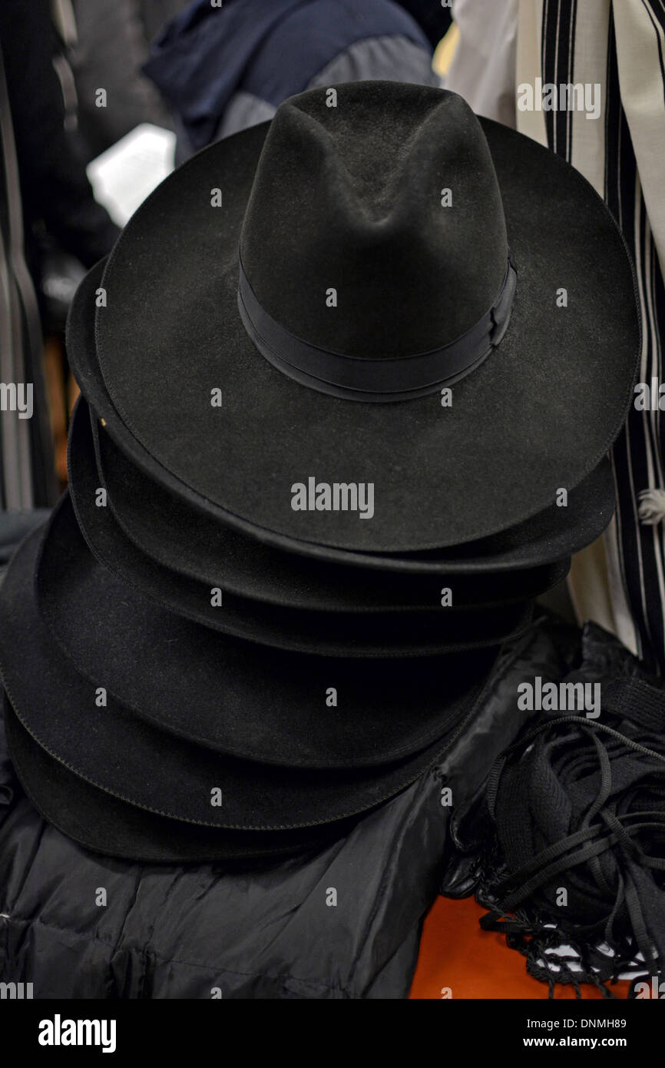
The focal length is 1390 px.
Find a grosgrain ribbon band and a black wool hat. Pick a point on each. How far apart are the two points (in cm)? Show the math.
Grosgrain ribbon band: pixel (375, 369), depth: about 85.8 cm
Black wool hat: pixel (369, 326), depth: about 84.4 cm
Difference across the image: about 2.5 cm
Depth difference = 85.8 - 84.4 = 1.4 cm
Straight-line distance = sqrt(difference across the image^2 + depth difference^2) = sqrt(2.5^2 + 1.4^2) = 2.9 cm
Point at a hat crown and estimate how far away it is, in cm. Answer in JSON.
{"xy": [375, 219], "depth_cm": 83.6}
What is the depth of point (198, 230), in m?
0.967
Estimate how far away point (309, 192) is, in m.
0.849
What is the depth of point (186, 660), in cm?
95.5
